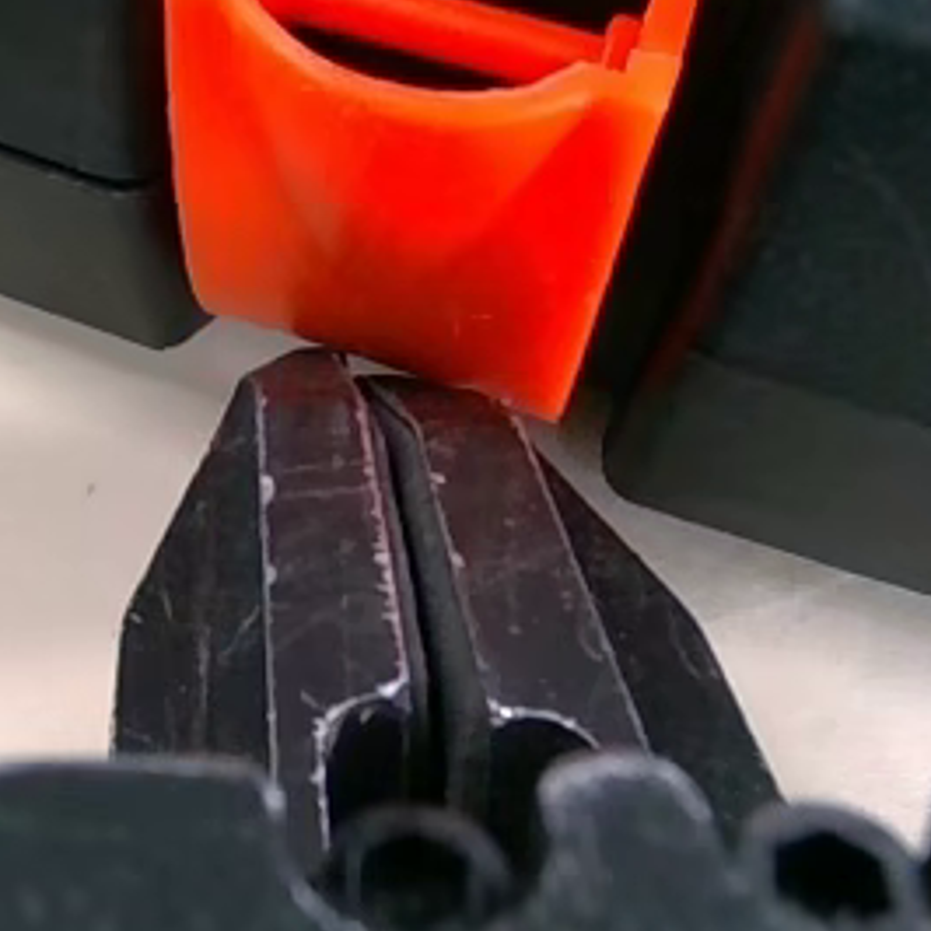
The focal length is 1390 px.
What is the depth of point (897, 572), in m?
0.10
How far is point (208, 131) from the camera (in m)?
0.08
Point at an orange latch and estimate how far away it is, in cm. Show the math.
Position in the image: (411, 229)
Edges: (168, 49), (634, 197)
Size in pixels = √((634 − 168)² + (197 − 49)²) = 489 px
Actual size ≈ 2.5 cm
Distance = focal length × actual size / size in pixels = 1390 × 2.5 / 489 = 7.1 cm
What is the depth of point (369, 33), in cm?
7.1
